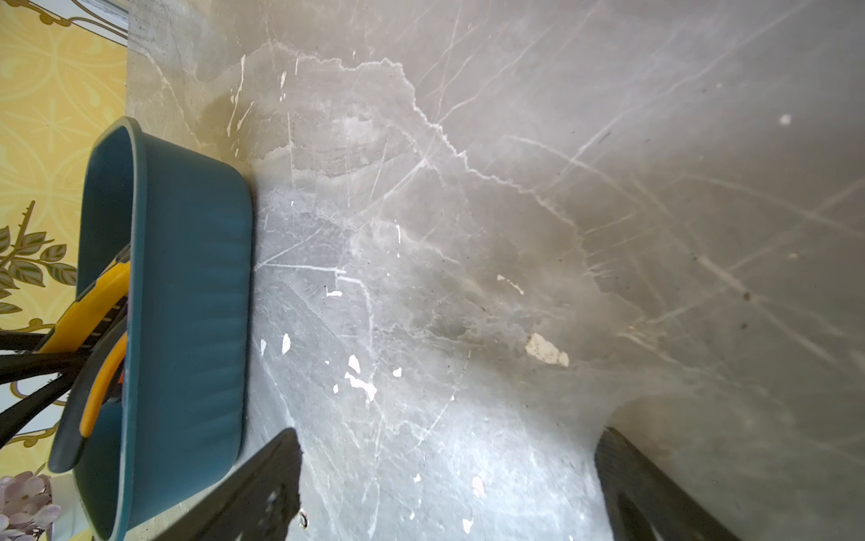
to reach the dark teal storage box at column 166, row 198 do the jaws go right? No
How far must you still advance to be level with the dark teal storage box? About 11.7 cm
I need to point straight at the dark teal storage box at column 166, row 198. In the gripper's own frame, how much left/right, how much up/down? Left by 16.6 cm, then up by 4.4 cm
